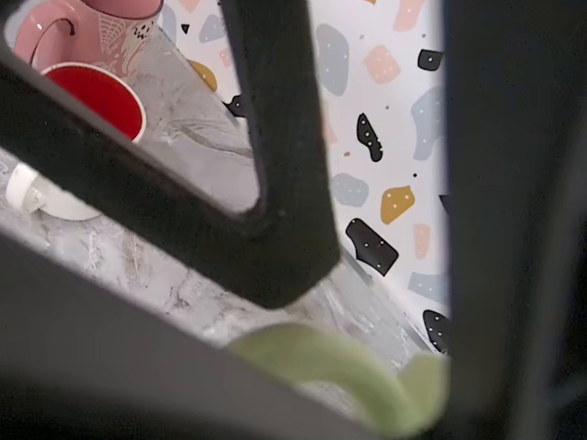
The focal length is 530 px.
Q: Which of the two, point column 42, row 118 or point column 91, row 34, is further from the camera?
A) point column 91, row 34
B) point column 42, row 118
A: A
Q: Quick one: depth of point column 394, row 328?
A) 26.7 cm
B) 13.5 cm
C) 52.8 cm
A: C
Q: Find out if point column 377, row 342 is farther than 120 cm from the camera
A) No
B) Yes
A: A
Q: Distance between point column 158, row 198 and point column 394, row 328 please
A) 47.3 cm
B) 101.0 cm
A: A
